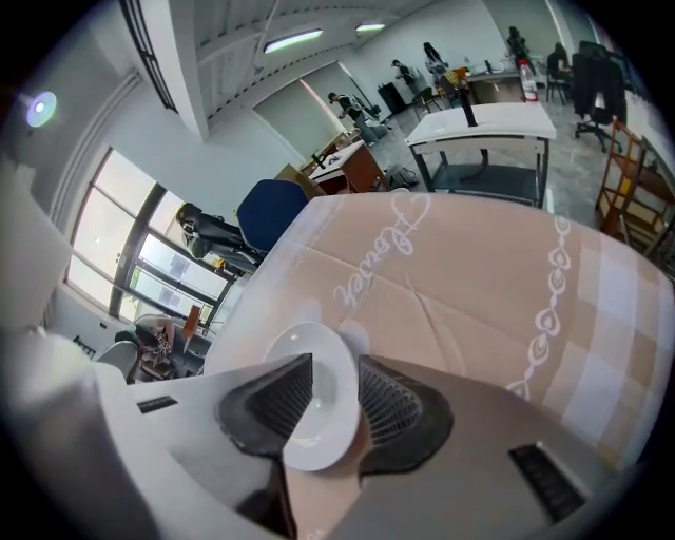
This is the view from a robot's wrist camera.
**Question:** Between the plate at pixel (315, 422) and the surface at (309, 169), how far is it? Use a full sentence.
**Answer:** The distance of the surface at (309, 169) from the plate at pixel (315, 422) is about 3685 millimeters.

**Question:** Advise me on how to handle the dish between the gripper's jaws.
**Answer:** Grip it gently by the rim and keep it steady, since it could chip or break if it is squeezed hard or dropped.

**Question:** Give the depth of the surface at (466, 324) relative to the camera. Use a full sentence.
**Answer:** The surface at (466, 324) has a depth from the camera of 87 millimeters.

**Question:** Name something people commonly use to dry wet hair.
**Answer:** A towel

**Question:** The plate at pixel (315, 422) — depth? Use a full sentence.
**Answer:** From where the picture was taken, the plate at pixel (315, 422) is about 113 millimeters away.

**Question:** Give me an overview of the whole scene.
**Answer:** A wide-angle view from above a gripper shows its two dark, textured fingers over a table with a patterned cloth. Beyond the table is a bright room with a few more tables, some chairs and large windows. Several people are spread around the room, some of them near other workstations.

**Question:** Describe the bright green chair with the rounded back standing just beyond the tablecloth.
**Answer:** The chair just beyond the tablecloth is dark blue, not bright green.

